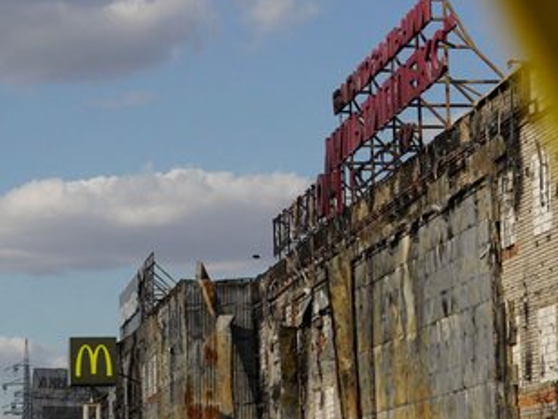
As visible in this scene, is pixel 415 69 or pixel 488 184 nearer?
pixel 488 184

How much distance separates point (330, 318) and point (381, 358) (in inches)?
146

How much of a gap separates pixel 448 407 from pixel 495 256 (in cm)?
322

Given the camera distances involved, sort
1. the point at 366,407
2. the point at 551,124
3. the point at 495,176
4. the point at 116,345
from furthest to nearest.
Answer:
the point at 116,345, the point at 366,407, the point at 495,176, the point at 551,124

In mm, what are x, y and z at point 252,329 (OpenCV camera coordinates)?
(-691, 3148, 37228)

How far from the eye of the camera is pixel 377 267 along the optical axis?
26.5 metres

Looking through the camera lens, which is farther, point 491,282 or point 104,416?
point 104,416

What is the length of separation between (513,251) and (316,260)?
10851 mm

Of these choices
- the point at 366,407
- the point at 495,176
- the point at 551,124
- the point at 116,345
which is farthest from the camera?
the point at 116,345

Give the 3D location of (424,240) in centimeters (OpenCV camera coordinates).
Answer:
(247, 52, 2412)

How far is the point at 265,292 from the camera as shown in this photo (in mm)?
36470

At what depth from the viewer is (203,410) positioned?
126ft

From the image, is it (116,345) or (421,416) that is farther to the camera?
(116,345)

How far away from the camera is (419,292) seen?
24279mm

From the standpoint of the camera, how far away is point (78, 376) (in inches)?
2177

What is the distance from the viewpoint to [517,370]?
20.3m

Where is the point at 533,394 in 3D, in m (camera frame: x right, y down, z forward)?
(3.56, 2.58, 19.80)

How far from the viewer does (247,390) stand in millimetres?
36927

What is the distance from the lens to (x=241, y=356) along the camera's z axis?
37.2 metres

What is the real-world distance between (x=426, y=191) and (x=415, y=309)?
210cm

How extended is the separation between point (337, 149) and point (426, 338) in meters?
8.53

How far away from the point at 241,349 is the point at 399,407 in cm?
1213

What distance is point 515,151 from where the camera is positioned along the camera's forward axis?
785 inches
